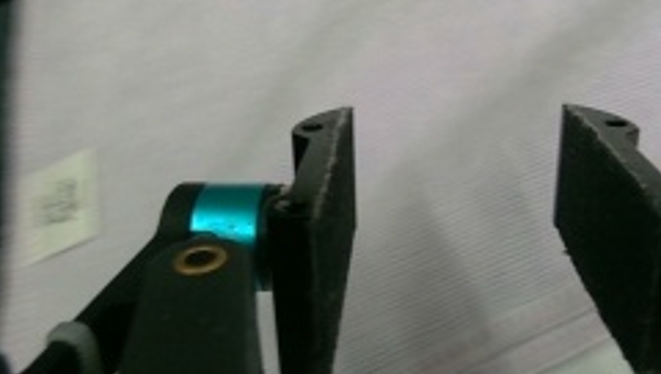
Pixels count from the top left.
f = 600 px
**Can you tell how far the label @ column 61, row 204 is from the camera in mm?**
174 millimetres

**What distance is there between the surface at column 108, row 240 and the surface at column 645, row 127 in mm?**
140 millimetres

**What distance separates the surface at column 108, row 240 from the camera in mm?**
163 millimetres

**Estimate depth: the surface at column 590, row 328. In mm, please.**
122 millimetres

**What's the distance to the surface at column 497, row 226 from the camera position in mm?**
139 millimetres

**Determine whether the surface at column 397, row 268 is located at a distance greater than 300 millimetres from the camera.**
no

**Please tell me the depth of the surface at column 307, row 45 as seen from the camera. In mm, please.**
185 millimetres

